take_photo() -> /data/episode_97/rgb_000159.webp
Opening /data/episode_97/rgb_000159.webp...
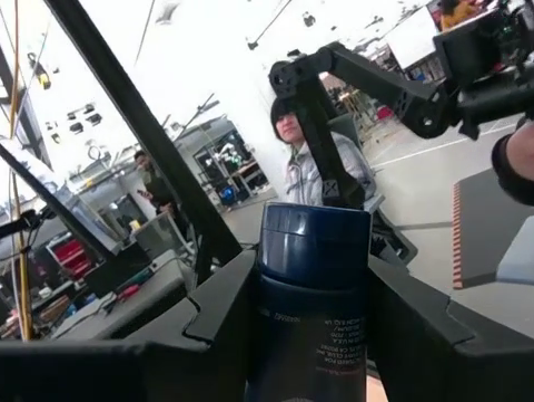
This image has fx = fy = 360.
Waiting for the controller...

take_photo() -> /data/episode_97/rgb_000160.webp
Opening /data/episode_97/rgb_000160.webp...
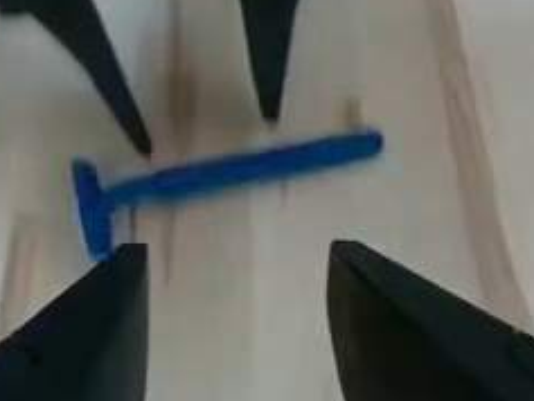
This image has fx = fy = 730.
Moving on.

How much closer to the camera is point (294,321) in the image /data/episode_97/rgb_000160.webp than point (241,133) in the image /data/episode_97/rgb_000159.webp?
4.04 m.
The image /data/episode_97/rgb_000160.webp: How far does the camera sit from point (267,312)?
About 0.25 m.
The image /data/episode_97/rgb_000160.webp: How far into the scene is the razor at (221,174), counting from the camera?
About 0.27 m.
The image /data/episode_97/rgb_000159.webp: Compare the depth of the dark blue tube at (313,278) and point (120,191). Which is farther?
Point (120,191).
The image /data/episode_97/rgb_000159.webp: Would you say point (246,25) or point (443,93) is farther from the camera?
Point (246,25).
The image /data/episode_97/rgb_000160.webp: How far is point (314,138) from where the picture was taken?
About 0.28 m.
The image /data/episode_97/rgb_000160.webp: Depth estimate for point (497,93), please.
About 0.30 m.
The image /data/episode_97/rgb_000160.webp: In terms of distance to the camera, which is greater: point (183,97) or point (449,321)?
Point (183,97).
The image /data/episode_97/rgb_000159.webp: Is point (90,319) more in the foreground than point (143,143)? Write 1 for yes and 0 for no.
0
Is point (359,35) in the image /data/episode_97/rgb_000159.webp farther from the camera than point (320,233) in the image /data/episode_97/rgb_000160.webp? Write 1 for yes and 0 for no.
1
